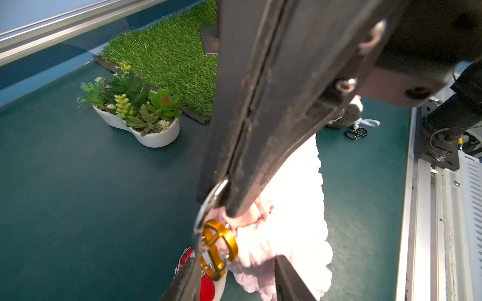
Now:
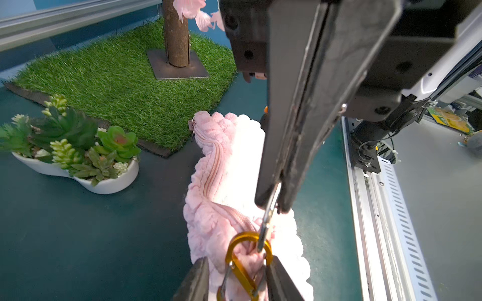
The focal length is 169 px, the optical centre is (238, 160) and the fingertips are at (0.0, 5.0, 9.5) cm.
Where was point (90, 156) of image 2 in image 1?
[141, 111]
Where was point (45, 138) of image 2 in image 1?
[112, 94]
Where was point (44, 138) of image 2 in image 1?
[112, 93]
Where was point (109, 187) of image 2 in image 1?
[154, 140]
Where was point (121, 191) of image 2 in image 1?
[163, 147]
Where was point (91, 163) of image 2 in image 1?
[141, 117]
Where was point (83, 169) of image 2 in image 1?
[136, 121]
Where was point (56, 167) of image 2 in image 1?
[119, 120]
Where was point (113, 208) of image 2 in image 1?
[156, 160]
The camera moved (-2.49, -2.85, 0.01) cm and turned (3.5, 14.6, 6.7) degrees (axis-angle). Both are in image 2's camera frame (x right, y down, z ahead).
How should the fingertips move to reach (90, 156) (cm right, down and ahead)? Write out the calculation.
Match in image 1: (141, 111)
Lens distortion: small, but non-square pixels can throw off triangulation
Estimated depth ≈ 20.2 cm
Right of the camera = (x − centre x) × depth ÷ focal length = (90 − 238) × 20.2 ÷ 169 = -17.7 cm
Down from the camera = (y − centre y) × depth ÷ focal length = (156 − 160) × 20.2 ÷ 169 = -0.5 cm
From the fingertips = (right, down, depth) − fingertips = (-17.7, -0.5, 20.2) − (0.0, 5.0, 9.5) = (-17.7, -5.5, 10.7) cm
Between the fingers? no
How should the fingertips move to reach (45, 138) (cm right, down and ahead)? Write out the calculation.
Match in image 1: (112, 94)
Lens distortion: small, but non-square pixels can throw off triangulation
Estimated depth ≈ 19.4 cm
Right of the camera = (x − centre x) × depth ÷ focal length = (45 − 238) × 19.4 ÷ 169 = -22.2 cm
Down from the camera = (y − centre y) × depth ÷ focal length = (138 − 160) × 19.4 ÷ 169 = -2.5 cm
From the fingertips = (right, down, depth) − fingertips = (-22.2, -2.5, 19.4) − (0.0, 5.0, 9.5) = (-22.2, -7.5, 9.9) cm
Between the fingers? no
